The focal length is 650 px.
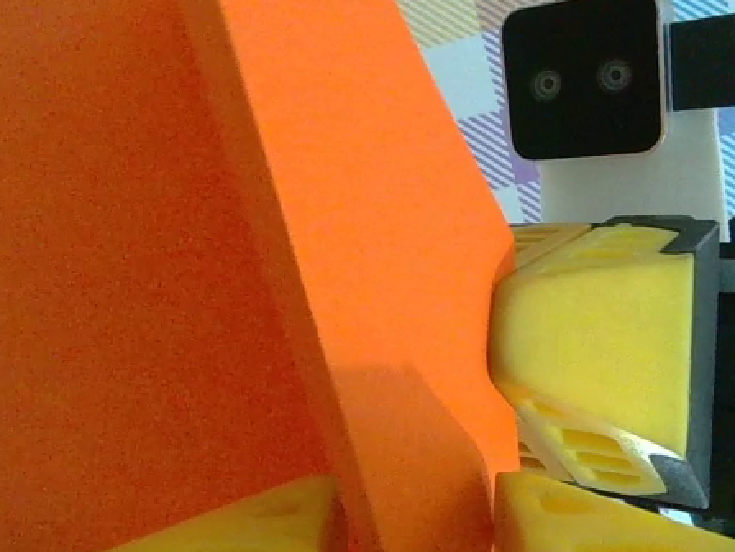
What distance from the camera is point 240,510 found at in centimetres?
8.0

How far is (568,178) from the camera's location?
181mm

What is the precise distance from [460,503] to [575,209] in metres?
0.116

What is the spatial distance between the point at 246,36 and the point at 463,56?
701 millimetres

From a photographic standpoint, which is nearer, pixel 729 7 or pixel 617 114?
pixel 617 114

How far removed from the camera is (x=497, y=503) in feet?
0.299

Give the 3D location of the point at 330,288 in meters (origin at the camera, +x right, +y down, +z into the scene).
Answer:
(-0.004, 0.001, 0.068)

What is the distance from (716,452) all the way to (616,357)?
66mm

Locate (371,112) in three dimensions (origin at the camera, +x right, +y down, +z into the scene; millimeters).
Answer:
(1, -19, 75)

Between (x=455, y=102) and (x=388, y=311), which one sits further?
(x=455, y=102)

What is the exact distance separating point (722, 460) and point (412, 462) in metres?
0.100

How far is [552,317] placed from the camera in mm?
98

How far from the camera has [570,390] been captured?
0.098 metres

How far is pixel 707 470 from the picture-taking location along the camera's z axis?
0.124 meters

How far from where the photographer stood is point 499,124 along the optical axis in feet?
2.330

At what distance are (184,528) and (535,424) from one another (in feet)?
0.195

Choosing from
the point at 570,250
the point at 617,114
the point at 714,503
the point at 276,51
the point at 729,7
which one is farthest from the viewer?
the point at 729,7

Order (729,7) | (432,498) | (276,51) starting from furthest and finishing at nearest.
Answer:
1. (729,7)
2. (432,498)
3. (276,51)

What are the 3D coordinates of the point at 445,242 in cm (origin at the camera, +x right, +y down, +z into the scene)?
(1.1, -0.5, 8.9)

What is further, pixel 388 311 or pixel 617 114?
pixel 617 114

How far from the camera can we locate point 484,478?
0.315 ft

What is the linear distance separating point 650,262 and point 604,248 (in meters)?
0.011

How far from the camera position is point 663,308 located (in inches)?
3.96
